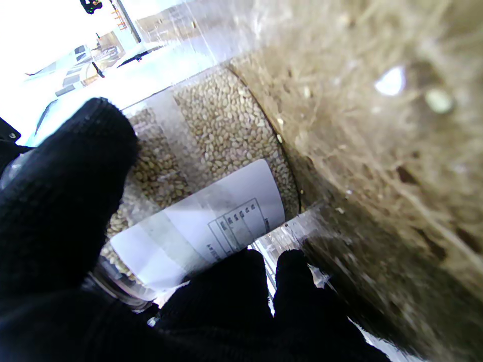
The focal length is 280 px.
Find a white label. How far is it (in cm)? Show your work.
Location: (205, 228)
Opposite edges: (130, 269), (277, 188)
Apparent size = √((277 − 130)² + (269 − 188)²) = 168 px
Actual size ≈ 6.0 cm
Distance = focal length × actual size / apparent size = 280 × 6.0 / 168 = 10.0 cm
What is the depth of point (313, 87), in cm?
6.4
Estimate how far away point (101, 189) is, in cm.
6.8
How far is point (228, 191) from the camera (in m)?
0.097
